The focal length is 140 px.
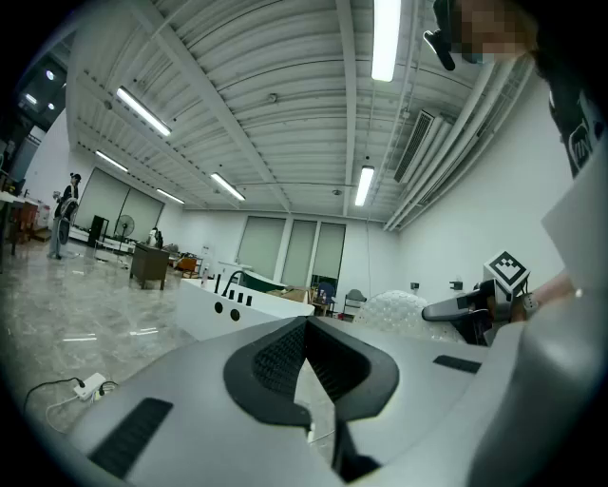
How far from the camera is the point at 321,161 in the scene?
2406 mm

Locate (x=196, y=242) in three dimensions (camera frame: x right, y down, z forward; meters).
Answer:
(-4.314, -0.117, 5.015)

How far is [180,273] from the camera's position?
3.928m

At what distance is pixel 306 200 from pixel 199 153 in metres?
2.888

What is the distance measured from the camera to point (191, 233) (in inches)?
203.29

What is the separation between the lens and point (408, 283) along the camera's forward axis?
8.838 ft

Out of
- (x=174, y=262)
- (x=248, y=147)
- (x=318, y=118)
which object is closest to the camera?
(x=318, y=118)

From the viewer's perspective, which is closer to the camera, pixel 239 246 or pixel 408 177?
pixel 408 177

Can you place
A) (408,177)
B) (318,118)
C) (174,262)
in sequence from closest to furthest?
(318,118)
(408,177)
(174,262)

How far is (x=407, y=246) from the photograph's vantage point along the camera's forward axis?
3064 millimetres

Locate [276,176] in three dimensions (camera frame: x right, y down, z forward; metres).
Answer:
(-0.607, -1.581, 3.099)

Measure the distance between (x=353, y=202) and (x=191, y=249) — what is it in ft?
20.196

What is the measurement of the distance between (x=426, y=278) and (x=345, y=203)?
91.74 inches

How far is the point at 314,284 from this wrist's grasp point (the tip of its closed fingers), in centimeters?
404.3

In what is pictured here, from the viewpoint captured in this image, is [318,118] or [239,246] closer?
[318,118]

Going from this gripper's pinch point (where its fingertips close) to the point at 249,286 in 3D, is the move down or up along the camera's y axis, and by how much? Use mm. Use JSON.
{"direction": "down", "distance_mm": 1028}

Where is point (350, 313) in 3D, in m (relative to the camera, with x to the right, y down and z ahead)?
(1.231, 1.803, 3.473)

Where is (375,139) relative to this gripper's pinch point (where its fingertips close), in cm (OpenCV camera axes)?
(104.3, -158.8, 156.8)

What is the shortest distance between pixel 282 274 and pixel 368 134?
389.7 centimetres

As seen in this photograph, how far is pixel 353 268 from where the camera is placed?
3752mm

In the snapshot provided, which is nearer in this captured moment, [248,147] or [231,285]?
[231,285]

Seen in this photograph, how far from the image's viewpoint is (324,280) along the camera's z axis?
397.2cm

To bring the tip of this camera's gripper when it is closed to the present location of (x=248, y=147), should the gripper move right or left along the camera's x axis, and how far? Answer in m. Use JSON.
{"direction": "left", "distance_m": 0.973}

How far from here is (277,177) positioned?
123.41 inches

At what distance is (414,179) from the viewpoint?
71.63 inches

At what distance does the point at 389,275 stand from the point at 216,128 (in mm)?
4982

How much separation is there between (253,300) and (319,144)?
2422 mm
